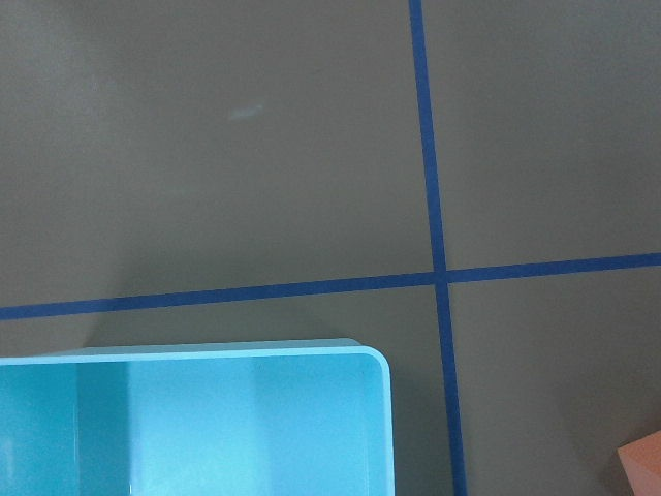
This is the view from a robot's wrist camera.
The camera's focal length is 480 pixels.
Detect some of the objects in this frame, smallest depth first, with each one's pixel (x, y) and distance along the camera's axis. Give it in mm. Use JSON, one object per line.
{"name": "orange block", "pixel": [640, 460], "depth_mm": 348}
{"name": "light blue plastic bin", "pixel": [296, 417], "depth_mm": 374}

